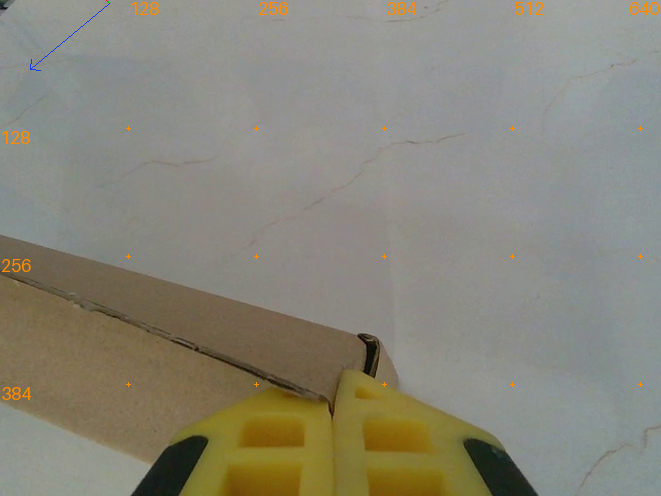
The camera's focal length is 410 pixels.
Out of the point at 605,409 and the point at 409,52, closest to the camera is the point at 605,409.
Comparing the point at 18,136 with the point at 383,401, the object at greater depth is the point at 18,136.
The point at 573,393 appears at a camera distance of 9.5 inches.
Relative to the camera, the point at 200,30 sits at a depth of 19.4 inches.
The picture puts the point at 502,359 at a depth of 10.2 inches.
